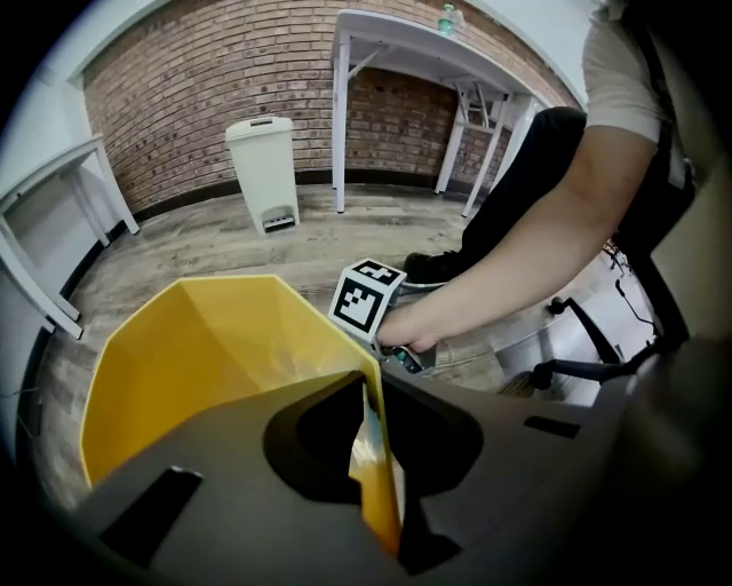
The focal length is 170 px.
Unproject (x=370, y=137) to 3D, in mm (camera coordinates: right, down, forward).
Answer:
(20, -937, 871)

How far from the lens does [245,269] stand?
49.4cm

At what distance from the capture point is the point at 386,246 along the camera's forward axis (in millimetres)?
628

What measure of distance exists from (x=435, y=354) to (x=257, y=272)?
0.533 metres

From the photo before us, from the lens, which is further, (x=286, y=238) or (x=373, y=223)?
(x=373, y=223)

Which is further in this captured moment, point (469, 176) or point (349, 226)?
point (469, 176)

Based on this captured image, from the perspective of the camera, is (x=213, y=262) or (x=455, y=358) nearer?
(x=455, y=358)

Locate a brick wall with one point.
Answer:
(172, 104)

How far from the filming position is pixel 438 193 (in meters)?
1.118

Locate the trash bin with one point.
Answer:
(196, 356)

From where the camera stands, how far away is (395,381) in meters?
0.084

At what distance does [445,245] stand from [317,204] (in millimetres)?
649

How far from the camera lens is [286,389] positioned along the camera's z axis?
0.228ft

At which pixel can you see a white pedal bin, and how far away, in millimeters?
(262, 173), 446 millimeters

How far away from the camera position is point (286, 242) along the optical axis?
59.5 centimetres

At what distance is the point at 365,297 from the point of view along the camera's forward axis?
0.189 metres

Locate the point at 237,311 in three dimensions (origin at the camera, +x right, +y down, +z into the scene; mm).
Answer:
(-124, 23, 142)

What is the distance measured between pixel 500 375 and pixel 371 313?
16.24 inches

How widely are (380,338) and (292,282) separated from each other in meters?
0.366

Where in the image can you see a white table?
(423,56)

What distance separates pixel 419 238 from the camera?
689 millimetres
